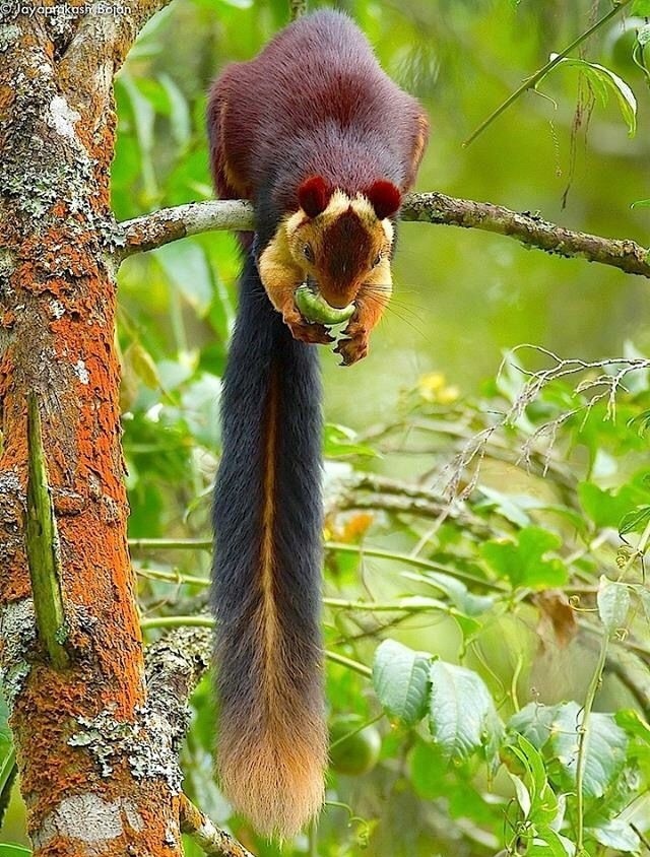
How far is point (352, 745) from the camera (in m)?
8.077
